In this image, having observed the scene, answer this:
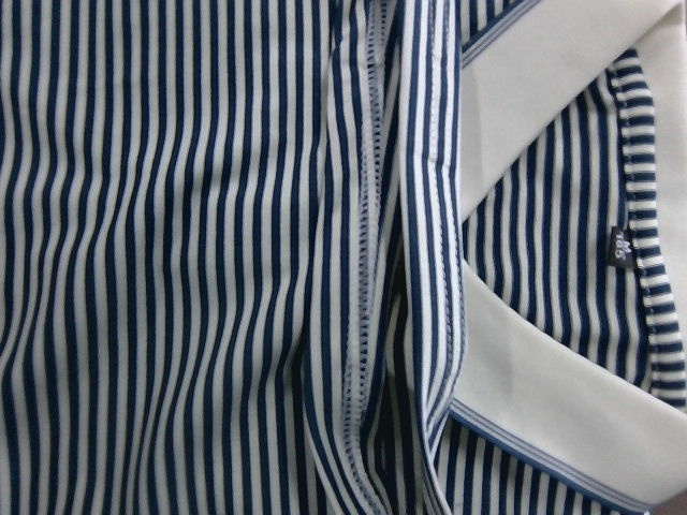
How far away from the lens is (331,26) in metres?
0.178

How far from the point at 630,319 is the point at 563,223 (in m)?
0.040

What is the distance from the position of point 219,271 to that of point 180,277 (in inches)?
0.52

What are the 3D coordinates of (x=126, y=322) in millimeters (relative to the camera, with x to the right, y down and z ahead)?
(-74, 22, 167)

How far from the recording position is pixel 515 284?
6.92 inches

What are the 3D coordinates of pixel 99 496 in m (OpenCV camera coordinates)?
(-0.082, 0.080, 0.165)

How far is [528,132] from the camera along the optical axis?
17.6 cm

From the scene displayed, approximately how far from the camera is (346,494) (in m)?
0.160

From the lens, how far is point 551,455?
0.545 ft

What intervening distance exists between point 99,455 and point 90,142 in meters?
0.106

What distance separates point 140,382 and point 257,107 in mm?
102

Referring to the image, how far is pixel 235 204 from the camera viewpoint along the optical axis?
168 mm

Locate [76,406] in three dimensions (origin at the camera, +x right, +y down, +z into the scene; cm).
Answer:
(-9.0, 5.0, 16.6)

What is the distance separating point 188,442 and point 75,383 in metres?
0.043

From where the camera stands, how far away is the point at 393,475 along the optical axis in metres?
0.163

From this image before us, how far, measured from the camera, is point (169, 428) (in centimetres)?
16.5

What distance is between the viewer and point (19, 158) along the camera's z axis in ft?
0.552

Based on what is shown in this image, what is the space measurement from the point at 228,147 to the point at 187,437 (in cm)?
9.9
